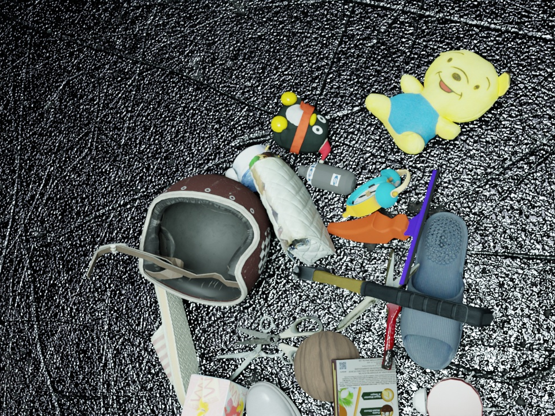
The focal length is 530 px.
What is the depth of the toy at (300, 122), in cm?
99.6
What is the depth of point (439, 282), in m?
0.829
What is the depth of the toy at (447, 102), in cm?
92.8
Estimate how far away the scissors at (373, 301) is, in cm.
89.0
